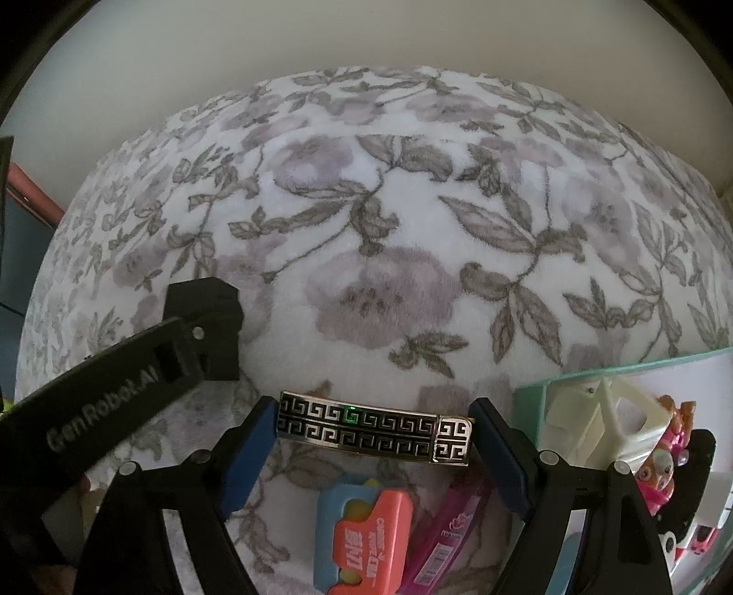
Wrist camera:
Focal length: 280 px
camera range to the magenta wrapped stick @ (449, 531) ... 3.7 in
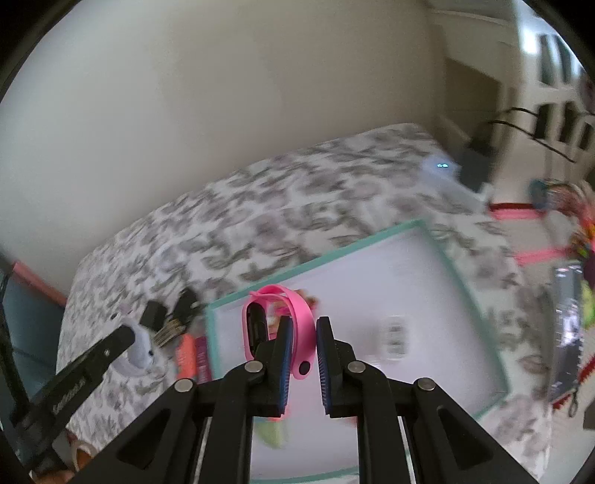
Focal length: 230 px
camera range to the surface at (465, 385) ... 6.5 in
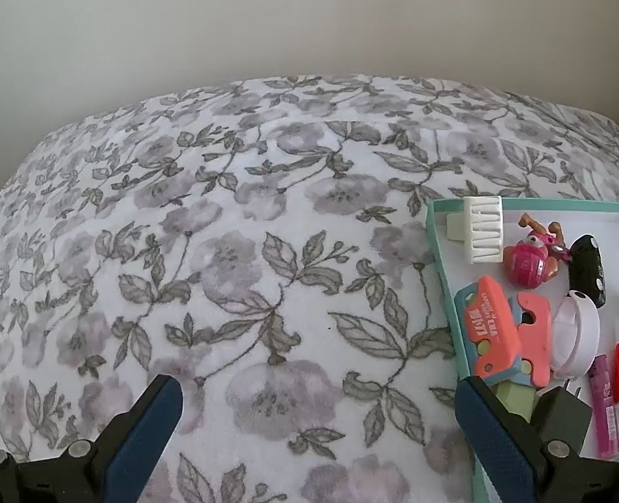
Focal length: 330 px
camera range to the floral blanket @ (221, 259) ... 11.2 in
